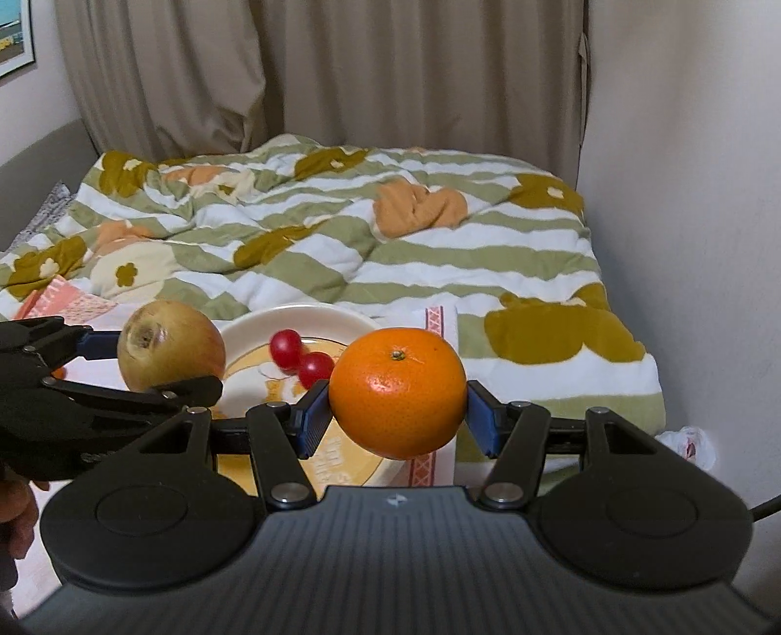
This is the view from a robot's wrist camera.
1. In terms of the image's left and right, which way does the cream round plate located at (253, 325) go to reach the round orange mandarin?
right
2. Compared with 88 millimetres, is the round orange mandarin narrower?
yes
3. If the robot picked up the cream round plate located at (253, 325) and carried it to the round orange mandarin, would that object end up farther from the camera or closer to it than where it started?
closer
